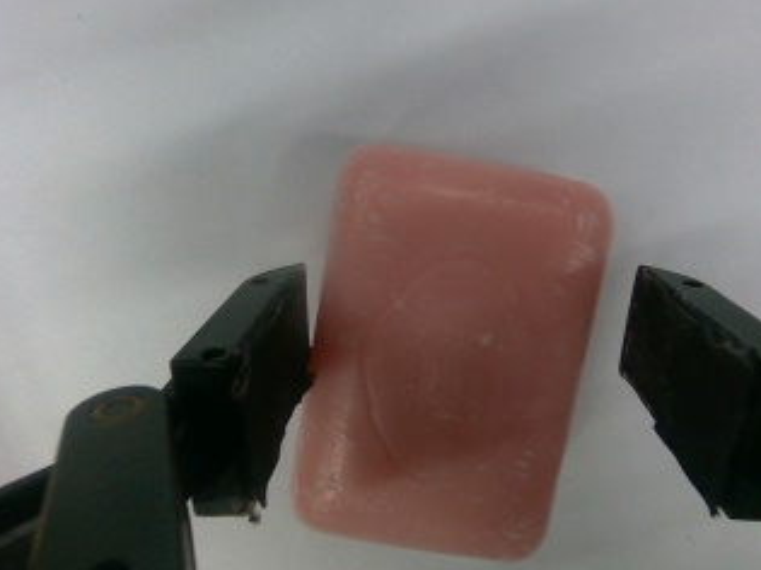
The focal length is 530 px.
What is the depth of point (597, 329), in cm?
12.8
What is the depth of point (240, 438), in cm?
6.7
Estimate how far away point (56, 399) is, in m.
0.127
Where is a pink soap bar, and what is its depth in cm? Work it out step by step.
Pixel: (469, 240)
Endpoints: (316, 332), (578, 377)
Apparent span = sqrt((578 - 316)^2 + (377 - 332)^2) = 266 px
True span ≈ 5.0 cm
Depth = focal length * true span / apparent span = 530 * 5.0 / 266 = 10.0 cm
